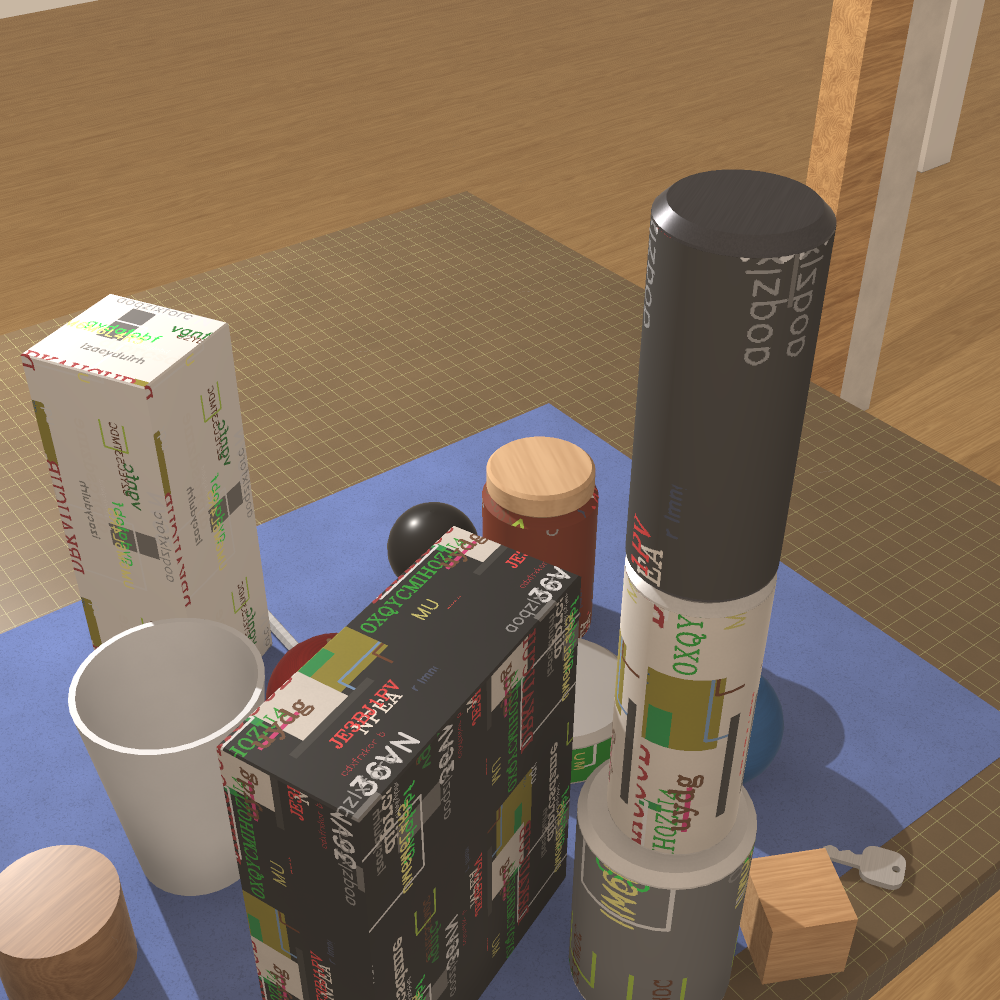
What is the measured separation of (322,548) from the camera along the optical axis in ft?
2.794

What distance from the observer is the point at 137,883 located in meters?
0.643

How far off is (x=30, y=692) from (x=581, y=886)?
14.24 inches

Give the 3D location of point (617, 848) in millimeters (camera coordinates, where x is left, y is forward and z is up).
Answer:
(-47, 525, -139)

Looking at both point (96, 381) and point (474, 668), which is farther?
point (96, 381)

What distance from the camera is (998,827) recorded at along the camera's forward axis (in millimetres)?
673

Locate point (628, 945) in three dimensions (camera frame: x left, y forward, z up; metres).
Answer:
(-0.053, 0.544, -0.184)

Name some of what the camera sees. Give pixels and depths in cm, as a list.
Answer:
- can [654,908]: 52.4 cm

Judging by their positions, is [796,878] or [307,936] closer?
[307,936]

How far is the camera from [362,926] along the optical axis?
0.466m

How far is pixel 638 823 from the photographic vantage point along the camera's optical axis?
20.26 inches

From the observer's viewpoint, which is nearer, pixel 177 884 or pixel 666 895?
pixel 666 895

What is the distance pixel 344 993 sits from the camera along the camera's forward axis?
503 mm

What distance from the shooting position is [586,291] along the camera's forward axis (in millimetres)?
1134

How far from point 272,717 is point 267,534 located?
0.406 metres

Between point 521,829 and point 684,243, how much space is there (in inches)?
11.66

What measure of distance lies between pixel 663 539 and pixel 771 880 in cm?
24.4

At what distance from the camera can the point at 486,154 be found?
12.088ft
